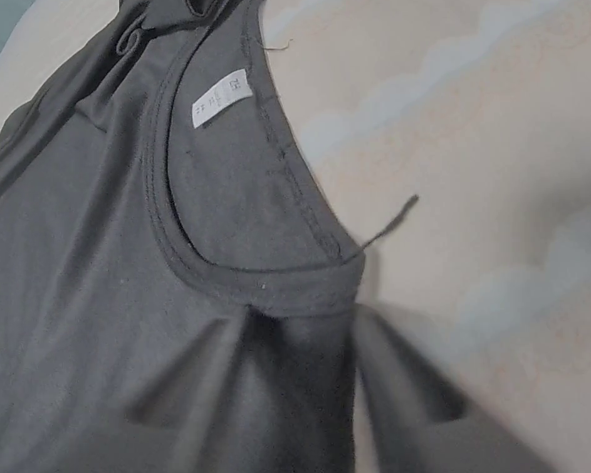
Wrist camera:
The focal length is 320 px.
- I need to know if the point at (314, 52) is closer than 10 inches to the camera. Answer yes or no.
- Yes.
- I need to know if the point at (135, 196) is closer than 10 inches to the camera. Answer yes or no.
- Yes.
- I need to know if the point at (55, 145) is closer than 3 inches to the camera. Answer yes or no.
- No.
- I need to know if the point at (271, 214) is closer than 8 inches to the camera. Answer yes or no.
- Yes.
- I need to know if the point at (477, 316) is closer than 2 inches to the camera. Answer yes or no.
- No.
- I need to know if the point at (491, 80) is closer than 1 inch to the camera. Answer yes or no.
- No.
